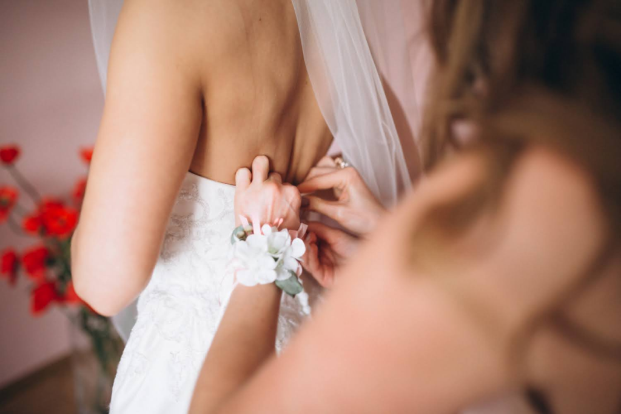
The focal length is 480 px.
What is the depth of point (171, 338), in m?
0.596
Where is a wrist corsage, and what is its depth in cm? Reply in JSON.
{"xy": [270, 259], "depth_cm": 51.9}
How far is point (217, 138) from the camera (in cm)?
54.3
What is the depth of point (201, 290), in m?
0.622
